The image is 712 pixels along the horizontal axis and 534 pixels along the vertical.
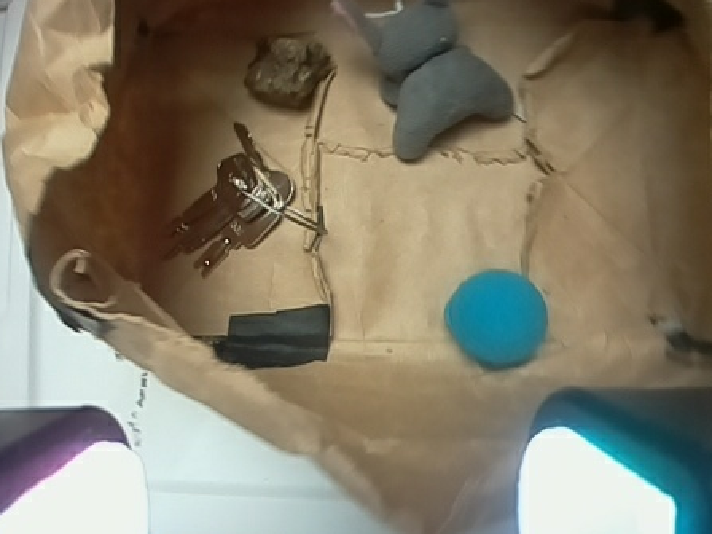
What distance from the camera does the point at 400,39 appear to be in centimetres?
22.3

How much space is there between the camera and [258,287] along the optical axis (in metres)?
0.250

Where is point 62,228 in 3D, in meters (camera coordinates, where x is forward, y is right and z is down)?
(0.129, -0.076, -0.010)

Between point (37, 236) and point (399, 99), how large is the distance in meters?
0.169

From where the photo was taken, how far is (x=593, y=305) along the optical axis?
9.67 inches

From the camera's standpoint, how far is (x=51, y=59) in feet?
0.487

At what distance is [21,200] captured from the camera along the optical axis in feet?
0.431

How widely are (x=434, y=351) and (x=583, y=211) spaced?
0.095 m

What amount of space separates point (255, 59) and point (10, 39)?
6.28 inches

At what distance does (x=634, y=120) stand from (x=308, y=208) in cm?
15.7

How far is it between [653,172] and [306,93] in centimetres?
16.3

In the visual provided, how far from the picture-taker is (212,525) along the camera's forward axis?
24.5cm

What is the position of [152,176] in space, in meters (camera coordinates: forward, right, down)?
(0.256, -0.102, -0.046)

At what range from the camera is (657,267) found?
0.243 m

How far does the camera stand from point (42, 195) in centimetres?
12.7

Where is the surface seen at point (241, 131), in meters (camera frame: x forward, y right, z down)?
(0.256, -0.057, -0.067)

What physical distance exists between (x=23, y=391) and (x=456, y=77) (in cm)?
25.9

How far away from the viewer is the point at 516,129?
254 millimetres
